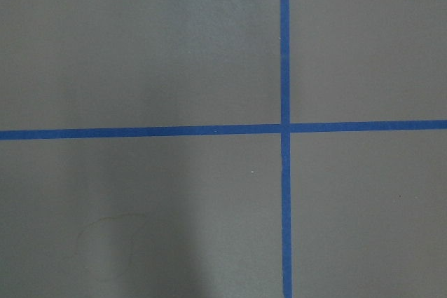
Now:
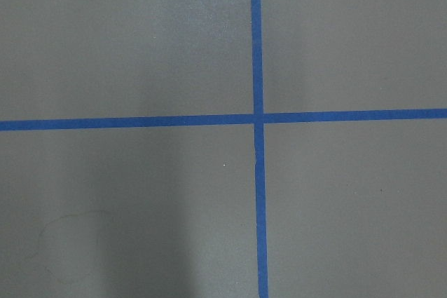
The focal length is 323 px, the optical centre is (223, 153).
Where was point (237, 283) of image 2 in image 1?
[263, 282]
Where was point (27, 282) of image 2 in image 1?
[67, 280]
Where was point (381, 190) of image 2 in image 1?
[399, 197]
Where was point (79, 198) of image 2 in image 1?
[117, 201]
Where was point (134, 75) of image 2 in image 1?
[169, 87]
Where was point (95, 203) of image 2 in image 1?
[132, 206]
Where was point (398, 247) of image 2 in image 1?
[414, 251]
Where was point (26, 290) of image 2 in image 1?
[66, 287]
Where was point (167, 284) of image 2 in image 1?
[198, 282]
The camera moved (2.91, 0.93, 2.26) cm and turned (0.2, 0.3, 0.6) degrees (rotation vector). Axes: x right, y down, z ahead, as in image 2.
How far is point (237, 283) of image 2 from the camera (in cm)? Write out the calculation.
Same point in image 1: (263, 282)
Lens distortion: small
Without the rotation = (263, 282) rotated by (-0.2, -0.3, -0.6) degrees = (263, 283)
Parallax in x = 263 − 237 = 26 px
Pixels from centre = 263 − 223 = 40 px
Depth = (focal length × move right − pixels from centre × move ahead) ÷ parallax = (323 × 2.91 − 40 × 2.26) ÷ 26 = (939.93 − 90.4) ÷ 26 = 849.53 ÷ 26 = 32.7 cm
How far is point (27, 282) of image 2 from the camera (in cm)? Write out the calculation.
Same point in image 1: (67, 280)
Lens distortion: small
Without the rotation = (67, 280) rotated by (-0.2, -0.3, -0.6) degrees = (66, 283)
Parallax in x = 66 − 27 = 39 px
Pixels from centre = 66 − 223 = -157 px
Depth = (focal length × move right − pixels from centre × move ahead) ÷ parallax = (323 × 2.91 − (-157) × 2.26) ÷ 39 = (939.93 − (-354.82)) ÷ 39 = 1294.75 ÷ 39 = 33.2 cm
